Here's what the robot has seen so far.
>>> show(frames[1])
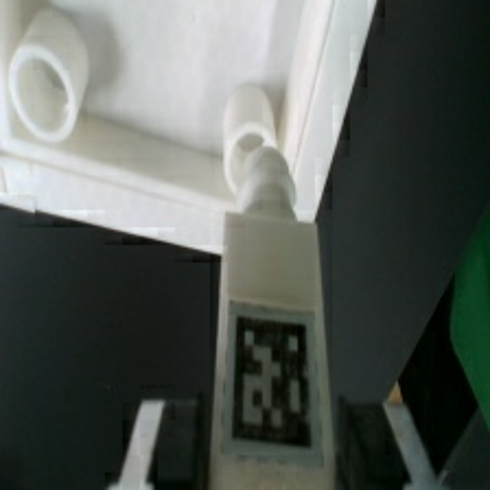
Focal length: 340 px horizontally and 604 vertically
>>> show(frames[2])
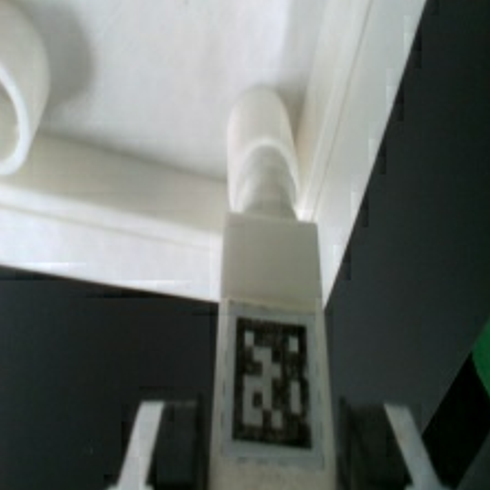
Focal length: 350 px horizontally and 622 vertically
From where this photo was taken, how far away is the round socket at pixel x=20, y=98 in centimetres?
13.3 centimetres.
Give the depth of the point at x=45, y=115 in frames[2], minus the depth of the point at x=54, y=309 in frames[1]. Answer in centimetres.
-11.7 centimetres.
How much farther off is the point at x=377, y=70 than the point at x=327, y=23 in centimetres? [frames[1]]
4.6 centimetres.
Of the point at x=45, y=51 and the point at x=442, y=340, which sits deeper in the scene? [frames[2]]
The point at x=442, y=340.
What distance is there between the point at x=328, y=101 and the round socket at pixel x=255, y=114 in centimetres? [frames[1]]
4.2 centimetres.
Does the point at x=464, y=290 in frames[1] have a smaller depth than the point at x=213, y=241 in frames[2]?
No.
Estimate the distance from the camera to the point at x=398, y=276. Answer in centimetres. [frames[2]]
23.0 centimetres.
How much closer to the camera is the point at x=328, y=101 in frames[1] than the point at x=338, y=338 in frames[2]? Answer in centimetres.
5.9 centimetres.
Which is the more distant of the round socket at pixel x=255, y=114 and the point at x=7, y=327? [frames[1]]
The point at x=7, y=327.
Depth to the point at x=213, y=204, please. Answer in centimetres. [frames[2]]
17.7 centimetres.
